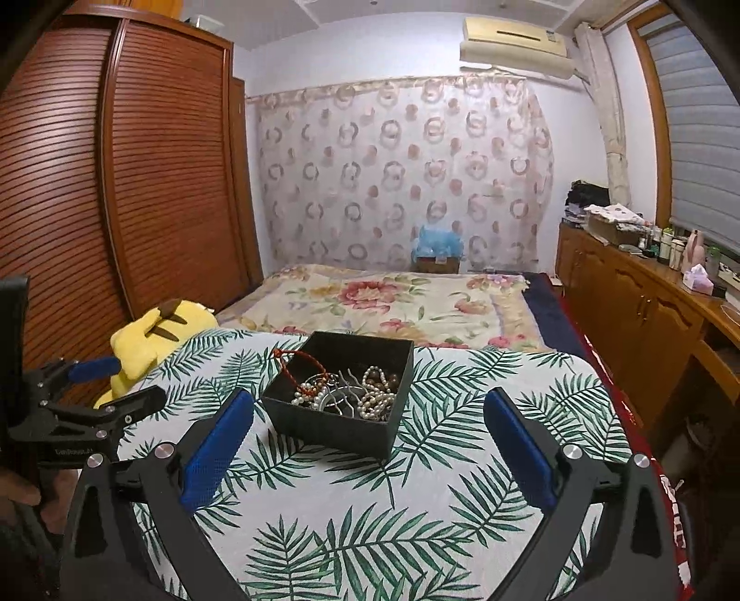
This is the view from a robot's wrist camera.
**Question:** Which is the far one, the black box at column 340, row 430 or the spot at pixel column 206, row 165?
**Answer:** The spot at pixel column 206, row 165 is deeper.

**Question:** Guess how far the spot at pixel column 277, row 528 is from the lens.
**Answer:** The spot at pixel column 277, row 528 sits about 17.8 cm away.

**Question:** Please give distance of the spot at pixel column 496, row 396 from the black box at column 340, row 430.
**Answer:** That's roughly 17.4 cm.

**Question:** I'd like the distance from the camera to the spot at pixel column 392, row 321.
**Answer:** Depth: 105.0 cm.

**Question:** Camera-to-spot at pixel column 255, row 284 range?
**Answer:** The camera is 148.0 cm from the spot at pixel column 255, row 284.

